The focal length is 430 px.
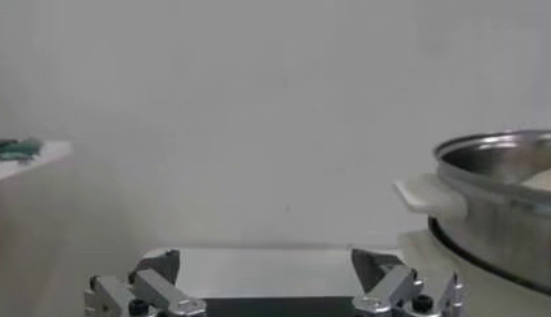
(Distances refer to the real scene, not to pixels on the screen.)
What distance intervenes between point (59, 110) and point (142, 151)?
0.169m

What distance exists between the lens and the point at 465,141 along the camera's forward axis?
0.492 metres

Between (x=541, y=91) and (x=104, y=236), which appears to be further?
(x=104, y=236)

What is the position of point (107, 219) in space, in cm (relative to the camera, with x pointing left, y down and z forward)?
(31.1, 11.3, 77.0)

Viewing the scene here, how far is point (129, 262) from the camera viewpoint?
0.783m

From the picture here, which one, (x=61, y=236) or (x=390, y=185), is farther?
(x=61, y=236)

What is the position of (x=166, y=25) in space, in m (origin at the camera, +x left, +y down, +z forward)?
(0.181, -0.219, 0.693)

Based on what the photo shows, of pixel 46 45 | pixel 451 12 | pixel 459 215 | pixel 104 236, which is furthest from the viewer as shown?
pixel 104 236

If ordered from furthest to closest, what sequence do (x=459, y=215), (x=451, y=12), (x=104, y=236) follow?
1. (x=104, y=236)
2. (x=451, y=12)
3. (x=459, y=215)

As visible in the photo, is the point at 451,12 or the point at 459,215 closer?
the point at 459,215

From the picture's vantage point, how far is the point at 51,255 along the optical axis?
2.598 ft

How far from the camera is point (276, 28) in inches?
26.83

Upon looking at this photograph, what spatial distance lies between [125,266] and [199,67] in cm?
39.6

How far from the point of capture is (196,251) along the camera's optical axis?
739 millimetres

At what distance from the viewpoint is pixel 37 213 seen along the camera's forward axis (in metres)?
0.777

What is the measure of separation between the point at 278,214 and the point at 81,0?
49.2 centimetres

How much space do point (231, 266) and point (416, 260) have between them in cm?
35.0

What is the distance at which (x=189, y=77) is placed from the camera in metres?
0.708

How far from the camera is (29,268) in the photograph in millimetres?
800

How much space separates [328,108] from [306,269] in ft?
0.839

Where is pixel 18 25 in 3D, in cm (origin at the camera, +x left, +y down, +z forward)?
(44.8, -23.1, 71.0)

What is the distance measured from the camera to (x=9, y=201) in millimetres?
776

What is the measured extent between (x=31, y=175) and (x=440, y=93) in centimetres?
72.6
